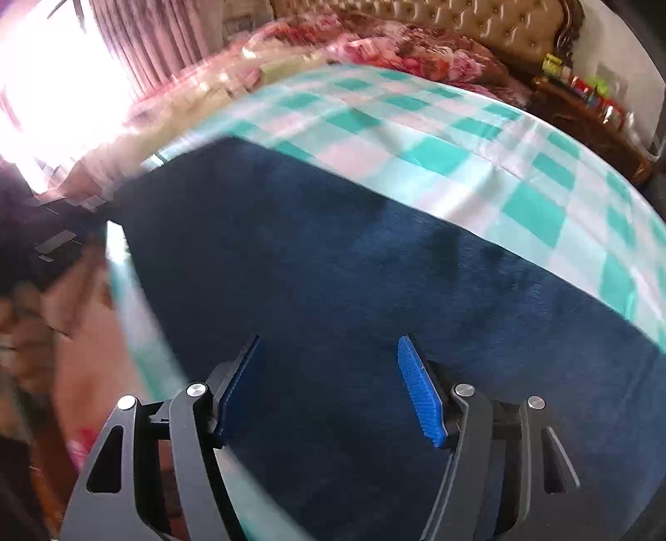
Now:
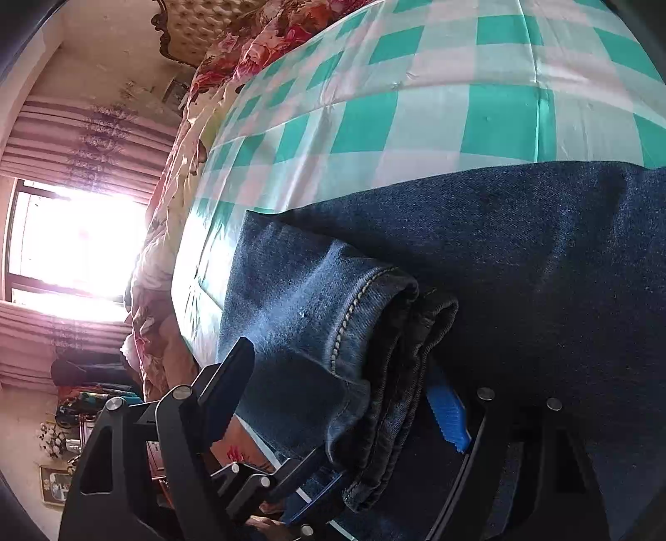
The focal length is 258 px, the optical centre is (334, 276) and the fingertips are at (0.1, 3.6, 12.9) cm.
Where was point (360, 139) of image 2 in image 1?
[532, 223]
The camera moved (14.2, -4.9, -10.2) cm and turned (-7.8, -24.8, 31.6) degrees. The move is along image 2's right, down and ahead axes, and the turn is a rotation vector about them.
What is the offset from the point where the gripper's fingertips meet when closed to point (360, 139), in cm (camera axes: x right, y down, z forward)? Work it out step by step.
Match in image 1: (532, 223)
Lens distortion: too large to triangulate
Depth ~ 17.7 cm
Right of the camera ~ 2.0 cm
Down from the camera ~ -10.5 cm
From the fingertips = (right, down, depth) - fingertips = (2.0, -10.5, 17.7) - (0.1, 3.6, 12.9) = (1.9, -14.1, 4.8) cm
Would the fingertips close on that exact spot? no
